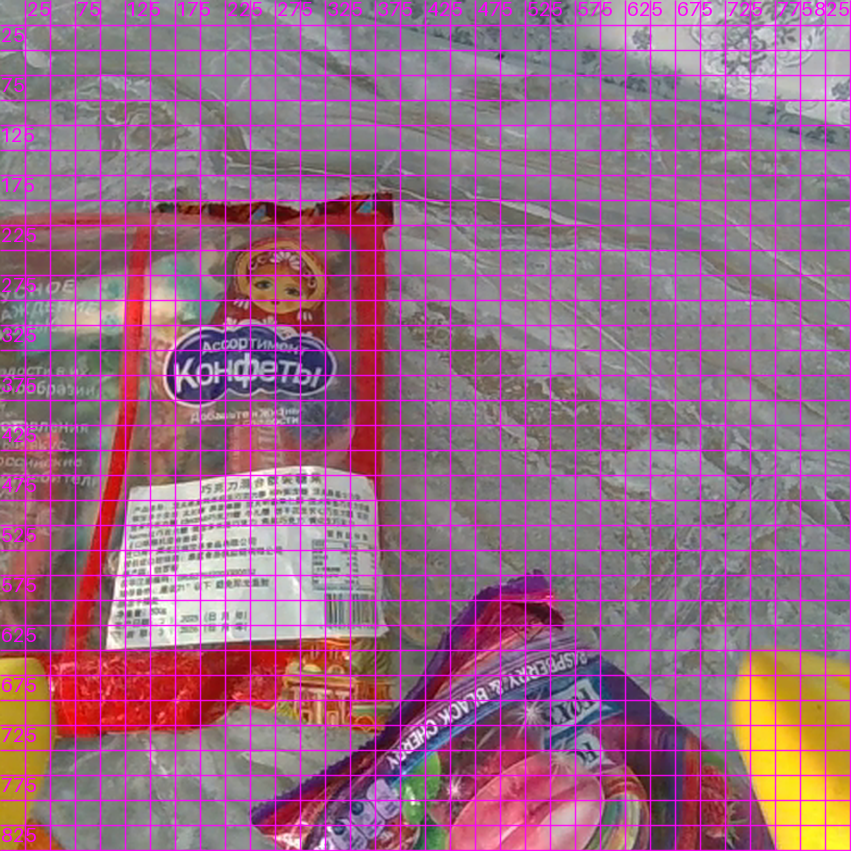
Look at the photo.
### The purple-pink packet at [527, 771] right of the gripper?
Yes.

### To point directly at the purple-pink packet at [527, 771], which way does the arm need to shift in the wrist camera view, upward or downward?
down

